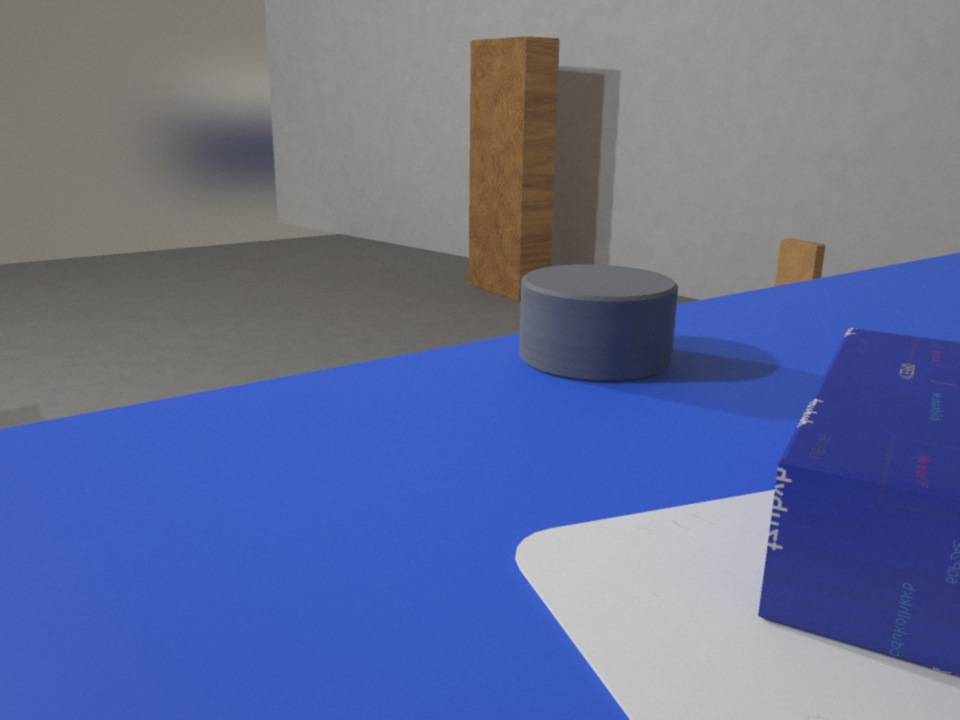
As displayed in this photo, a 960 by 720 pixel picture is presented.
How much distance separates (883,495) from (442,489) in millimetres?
85

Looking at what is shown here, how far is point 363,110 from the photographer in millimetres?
4480

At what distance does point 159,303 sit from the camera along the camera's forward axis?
323.6 cm

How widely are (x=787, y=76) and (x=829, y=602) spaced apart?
3.23 meters

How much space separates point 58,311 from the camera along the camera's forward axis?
122.16 inches

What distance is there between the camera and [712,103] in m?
3.19

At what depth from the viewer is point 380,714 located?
0.11 m

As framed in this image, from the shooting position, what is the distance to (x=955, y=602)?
11.3 cm

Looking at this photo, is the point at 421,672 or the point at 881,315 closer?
the point at 421,672

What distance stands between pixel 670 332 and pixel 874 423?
0.11m

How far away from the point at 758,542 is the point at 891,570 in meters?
0.04

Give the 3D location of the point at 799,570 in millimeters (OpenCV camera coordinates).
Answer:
(47, 31, 123)

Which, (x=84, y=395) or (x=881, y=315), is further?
(x=84, y=395)

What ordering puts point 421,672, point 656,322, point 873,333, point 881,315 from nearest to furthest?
point 421,672, point 873,333, point 656,322, point 881,315

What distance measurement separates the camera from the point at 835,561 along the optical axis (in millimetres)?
120

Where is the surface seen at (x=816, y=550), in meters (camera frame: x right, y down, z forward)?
(0.049, 0.028, 0.121)

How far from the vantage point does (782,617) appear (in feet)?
0.41

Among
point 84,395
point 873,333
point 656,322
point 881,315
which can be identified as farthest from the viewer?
point 84,395

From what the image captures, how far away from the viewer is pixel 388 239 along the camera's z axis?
15.015 feet

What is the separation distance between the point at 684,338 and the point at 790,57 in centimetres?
307.2

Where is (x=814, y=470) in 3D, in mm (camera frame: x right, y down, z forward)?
(47, 16, 118)

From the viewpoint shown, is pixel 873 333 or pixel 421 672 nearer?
pixel 421 672
